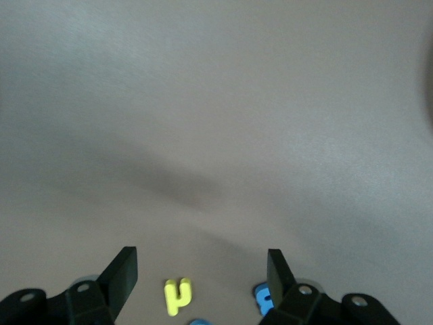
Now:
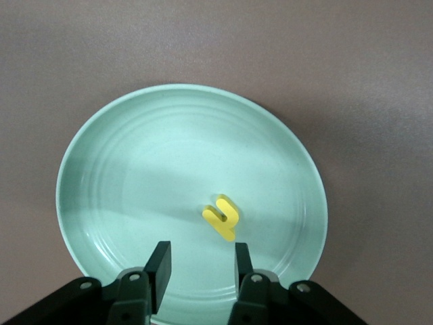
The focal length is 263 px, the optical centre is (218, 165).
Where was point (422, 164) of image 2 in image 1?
[36, 58]
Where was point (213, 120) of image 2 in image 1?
out of view
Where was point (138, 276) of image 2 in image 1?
on the gripper
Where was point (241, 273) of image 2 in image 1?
on the gripper
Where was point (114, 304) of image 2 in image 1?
on the gripper
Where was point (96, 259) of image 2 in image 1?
out of view
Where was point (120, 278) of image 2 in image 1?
on the gripper
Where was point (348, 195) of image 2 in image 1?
out of view
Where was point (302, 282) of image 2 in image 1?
on the gripper
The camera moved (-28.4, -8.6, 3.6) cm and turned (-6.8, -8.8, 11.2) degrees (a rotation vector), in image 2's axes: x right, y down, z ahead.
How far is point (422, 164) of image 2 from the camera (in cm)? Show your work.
Match in image 1: (36, 58)
Lens distortion: small
Corrected for the turn = (36, 58) rotated by (6.8, 8.8, -11.2) degrees = (65, 65)
Disparity in x = 65 - 422 = -357 px
Pixels from centre = 65 - 218 = -153 px
Depth = (focal length * move right - pixels from centre * move ahead) / disparity = (263 * (-28.4) - (-153) * 3.6) / (-357) = (-7469.2 - (-550.8)) / (-357) = -6918.4 / (-357) = 19.4 cm
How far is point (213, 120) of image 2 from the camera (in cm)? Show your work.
Match in image 1: out of view, so can't triangulate
Estimated depth ≈ 18.8 cm
